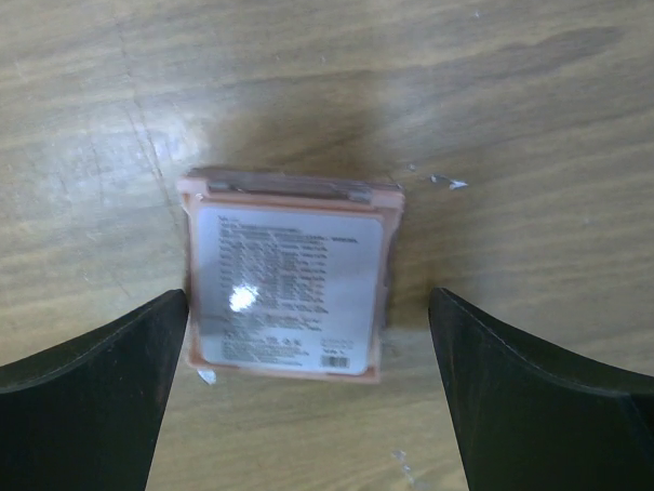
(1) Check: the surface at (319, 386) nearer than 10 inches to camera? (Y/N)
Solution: Y
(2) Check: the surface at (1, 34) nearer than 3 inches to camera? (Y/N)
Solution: N
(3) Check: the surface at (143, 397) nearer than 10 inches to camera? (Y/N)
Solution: Y
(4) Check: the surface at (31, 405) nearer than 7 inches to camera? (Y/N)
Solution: Y
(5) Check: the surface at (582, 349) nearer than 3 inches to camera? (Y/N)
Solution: N
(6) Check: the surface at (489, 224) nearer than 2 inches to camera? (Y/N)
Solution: N
